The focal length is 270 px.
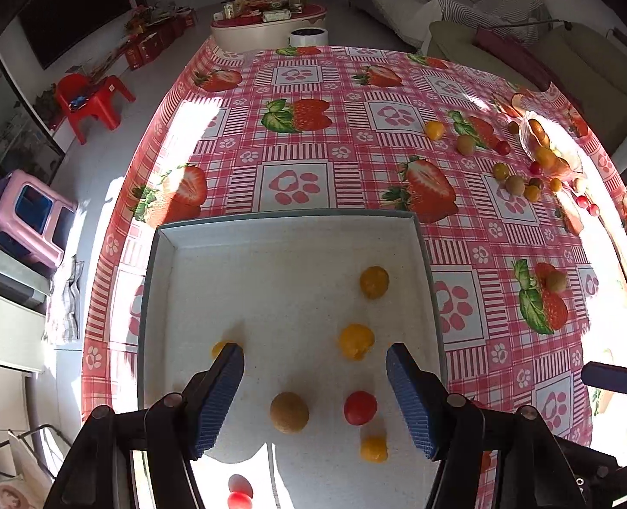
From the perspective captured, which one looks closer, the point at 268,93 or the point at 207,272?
the point at 207,272

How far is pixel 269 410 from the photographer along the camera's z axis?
6.36 inches

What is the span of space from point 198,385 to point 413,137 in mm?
317

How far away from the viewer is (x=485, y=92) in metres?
0.36

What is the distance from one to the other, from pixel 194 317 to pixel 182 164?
17.3 centimetres

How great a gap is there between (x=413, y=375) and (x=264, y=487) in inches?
5.95

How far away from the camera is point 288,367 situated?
17.6cm

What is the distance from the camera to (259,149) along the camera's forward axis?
0.896 ft

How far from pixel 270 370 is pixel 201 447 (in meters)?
0.12

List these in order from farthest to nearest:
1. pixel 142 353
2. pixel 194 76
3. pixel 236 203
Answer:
pixel 194 76 > pixel 236 203 > pixel 142 353

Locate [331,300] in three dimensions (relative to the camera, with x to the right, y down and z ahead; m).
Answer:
(0.013, 0.034, 0.197)

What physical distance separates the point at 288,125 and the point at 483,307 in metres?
0.28

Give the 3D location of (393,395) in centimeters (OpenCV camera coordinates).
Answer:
(5.8, 10.0, 16.6)

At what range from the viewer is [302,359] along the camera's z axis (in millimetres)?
178

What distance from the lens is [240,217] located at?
19.5cm

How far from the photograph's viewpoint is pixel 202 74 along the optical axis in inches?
12.89

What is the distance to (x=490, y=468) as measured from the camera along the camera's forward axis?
0.435 feet

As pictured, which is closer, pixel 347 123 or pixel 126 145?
pixel 347 123

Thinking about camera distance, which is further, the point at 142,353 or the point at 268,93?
the point at 268,93

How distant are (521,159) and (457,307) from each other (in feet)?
0.90

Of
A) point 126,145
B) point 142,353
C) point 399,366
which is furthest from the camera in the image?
point 126,145

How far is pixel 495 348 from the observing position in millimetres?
180

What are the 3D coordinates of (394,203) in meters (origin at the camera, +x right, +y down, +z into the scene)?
(0.076, -0.049, 0.241)
